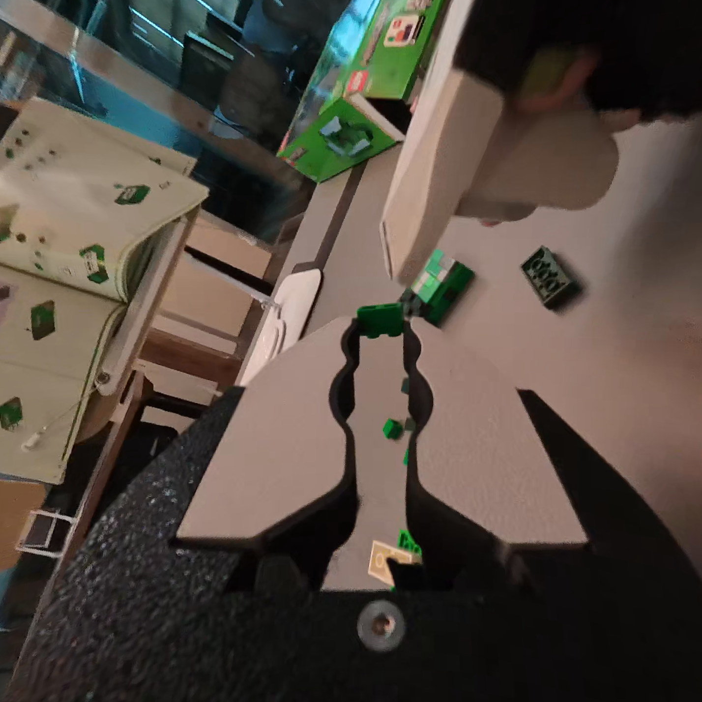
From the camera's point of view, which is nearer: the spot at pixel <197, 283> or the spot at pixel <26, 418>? spot at pixel <26, 418>
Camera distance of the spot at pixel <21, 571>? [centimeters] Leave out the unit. 369.2
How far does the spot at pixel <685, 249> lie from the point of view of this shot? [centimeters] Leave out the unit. 14.3
